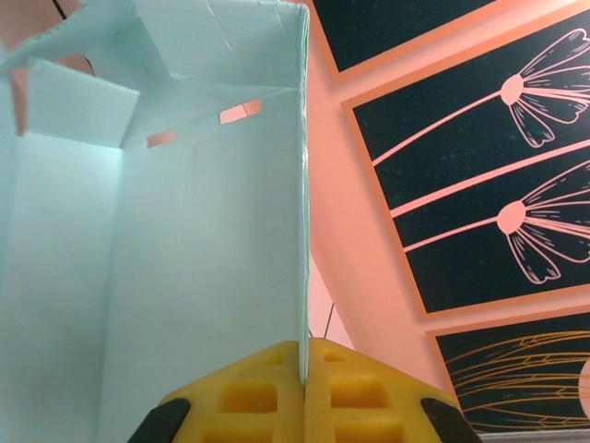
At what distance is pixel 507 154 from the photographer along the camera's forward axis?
0.41 metres

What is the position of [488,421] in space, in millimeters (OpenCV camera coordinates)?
(310, 314, 578)

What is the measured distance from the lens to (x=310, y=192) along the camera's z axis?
48.6 centimetres

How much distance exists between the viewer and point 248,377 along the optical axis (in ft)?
0.23

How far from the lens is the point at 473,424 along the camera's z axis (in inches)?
23.12

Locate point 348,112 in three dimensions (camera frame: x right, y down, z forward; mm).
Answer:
(64, -135, 435)

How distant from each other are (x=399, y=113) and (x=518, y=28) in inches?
5.41

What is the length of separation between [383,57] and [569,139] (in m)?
0.22

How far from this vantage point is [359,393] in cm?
7.1

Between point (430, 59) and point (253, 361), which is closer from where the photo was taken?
point (253, 361)

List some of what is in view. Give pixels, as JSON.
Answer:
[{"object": "box wall", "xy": [212, 249]}]

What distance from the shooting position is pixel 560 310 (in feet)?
1.55

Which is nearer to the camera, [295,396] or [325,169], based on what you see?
[295,396]

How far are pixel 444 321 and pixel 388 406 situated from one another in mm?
512

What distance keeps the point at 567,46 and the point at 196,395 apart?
46.3 centimetres

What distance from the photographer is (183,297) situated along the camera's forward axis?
139mm

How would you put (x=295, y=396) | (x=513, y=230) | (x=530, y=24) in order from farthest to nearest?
(x=513, y=230)
(x=530, y=24)
(x=295, y=396)

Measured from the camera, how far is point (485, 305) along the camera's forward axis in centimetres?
49.7
